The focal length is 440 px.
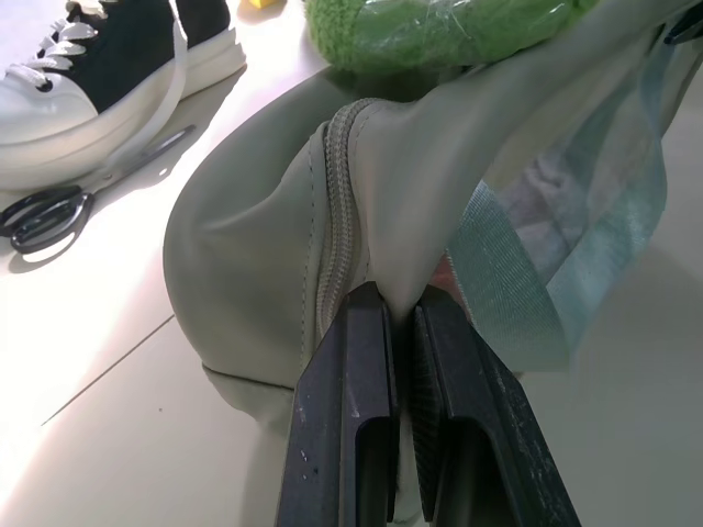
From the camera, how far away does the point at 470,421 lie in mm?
61

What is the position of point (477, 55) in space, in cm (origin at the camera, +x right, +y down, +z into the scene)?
(2.8, -4.7, 9.5)

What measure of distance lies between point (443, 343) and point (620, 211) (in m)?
0.179

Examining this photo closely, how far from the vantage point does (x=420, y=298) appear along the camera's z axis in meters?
0.085

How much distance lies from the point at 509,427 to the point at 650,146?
188 millimetres

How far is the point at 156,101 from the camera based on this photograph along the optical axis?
36.0cm

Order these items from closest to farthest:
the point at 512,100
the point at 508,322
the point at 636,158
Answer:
1. the point at 512,100
2. the point at 508,322
3. the point at 636,158

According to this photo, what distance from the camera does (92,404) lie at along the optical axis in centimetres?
22.9

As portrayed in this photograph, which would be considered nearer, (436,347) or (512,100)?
(436,347)

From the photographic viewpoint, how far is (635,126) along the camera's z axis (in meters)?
0.188

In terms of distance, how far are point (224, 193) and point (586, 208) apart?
17.2 centimetres

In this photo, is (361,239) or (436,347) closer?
(436,347)

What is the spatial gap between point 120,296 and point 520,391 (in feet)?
0.876

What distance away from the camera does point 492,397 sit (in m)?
0.064

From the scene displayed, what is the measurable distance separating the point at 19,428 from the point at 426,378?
0.250 metres

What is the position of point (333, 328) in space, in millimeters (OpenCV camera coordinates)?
(-3, 11, 76)

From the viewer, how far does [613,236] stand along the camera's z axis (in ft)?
0.671

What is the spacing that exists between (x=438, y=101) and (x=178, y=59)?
0.331 metres

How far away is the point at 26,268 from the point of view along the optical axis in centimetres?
29.1

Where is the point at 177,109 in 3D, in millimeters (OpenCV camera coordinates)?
(-158, -143, 392)

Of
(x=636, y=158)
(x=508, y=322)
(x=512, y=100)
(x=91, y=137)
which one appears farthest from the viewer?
(x=91, y=137)

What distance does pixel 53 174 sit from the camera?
32.3 centimetres

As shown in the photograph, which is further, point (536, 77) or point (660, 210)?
point (660, 210)
